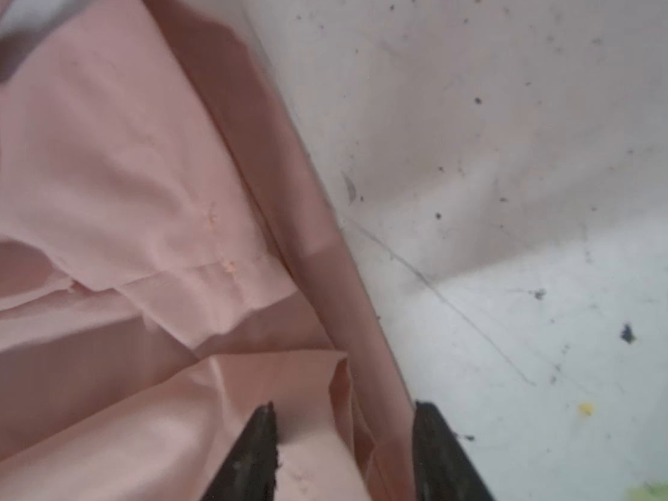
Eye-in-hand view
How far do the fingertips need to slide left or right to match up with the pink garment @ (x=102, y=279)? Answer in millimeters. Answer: left by 69
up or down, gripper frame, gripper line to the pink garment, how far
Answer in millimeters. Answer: up by 15
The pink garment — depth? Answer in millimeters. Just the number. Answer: 117
